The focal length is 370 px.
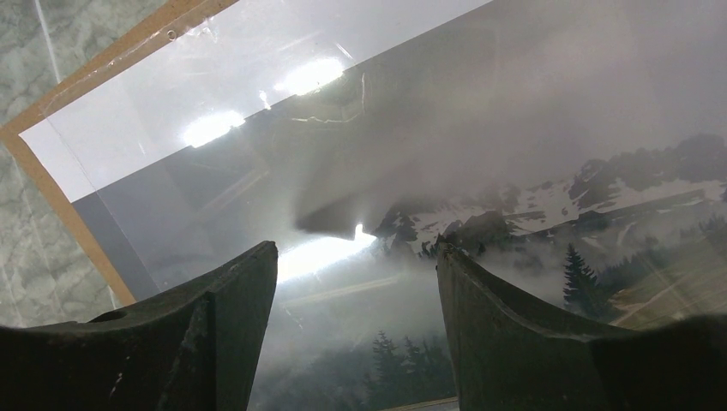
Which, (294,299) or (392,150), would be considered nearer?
(392,150)

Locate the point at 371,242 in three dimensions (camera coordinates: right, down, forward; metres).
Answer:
(0.001, 0.017, 0.159)

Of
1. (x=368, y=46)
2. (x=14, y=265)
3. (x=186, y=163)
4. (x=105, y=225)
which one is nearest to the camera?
(x=368, y=46)

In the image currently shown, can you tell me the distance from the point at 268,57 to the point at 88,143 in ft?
0.33

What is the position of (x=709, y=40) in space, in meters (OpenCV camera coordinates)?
(0.102, -0.049, 0.111)

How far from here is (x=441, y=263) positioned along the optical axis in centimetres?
13.8

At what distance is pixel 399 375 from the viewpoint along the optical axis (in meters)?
0.18

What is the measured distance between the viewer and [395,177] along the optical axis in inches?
5.78

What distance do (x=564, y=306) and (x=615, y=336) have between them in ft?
0.40

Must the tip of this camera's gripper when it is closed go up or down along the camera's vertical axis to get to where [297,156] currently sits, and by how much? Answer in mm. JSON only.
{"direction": "up", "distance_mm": 38}

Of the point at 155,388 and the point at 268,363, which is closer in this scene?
the point at 155,388

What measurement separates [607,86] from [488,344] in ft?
0.31

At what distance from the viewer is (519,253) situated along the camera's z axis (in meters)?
0.15

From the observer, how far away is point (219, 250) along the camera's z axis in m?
0.18

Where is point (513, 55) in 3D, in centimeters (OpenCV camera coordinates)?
(4.8, -5.0, 12.3)

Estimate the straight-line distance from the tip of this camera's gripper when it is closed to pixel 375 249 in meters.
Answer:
0.01

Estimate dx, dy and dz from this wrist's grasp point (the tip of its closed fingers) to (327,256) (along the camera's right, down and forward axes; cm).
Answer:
(-1.3, 0.5, 1.6)

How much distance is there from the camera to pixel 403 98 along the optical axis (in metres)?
0.14

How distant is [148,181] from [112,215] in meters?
0.03

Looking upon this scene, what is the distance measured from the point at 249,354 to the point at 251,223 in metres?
0.07

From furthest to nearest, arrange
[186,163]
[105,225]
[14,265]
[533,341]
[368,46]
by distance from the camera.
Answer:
[14,265] > [105,225] > [186,163] > [368,46] > [533,341]

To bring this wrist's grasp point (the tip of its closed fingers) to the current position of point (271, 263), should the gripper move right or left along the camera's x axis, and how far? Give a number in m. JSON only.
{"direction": "left", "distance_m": 0.031}

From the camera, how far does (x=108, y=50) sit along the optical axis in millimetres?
155

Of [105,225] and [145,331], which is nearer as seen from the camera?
[145,331]

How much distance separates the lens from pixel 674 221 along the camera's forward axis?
0.427 feet

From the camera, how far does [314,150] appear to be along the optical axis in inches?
5.88

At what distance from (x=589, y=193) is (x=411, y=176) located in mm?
64
